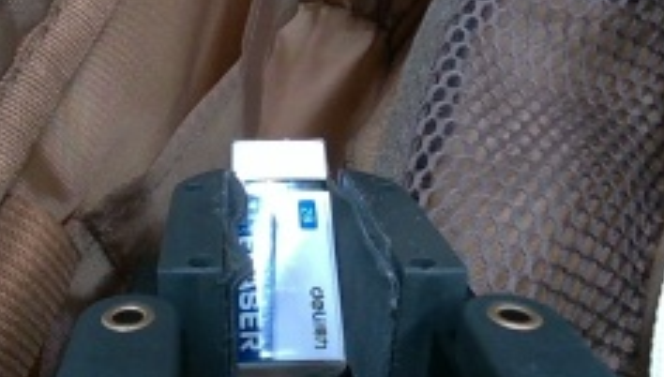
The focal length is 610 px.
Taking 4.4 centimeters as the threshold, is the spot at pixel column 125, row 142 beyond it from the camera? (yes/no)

yes

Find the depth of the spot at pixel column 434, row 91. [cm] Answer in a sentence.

That's 13.8 centimeters.

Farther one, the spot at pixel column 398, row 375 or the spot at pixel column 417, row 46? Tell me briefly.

The spot at pixel column 417, row 46, by depth.

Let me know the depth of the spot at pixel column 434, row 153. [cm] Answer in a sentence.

I'd say 13.1 centimeters.

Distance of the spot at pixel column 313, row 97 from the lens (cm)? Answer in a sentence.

The camera is 19.3 centimeters from the spot at pixel column 313, row 97.

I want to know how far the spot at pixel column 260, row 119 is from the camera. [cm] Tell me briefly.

Roughly 18.0 centimeters.

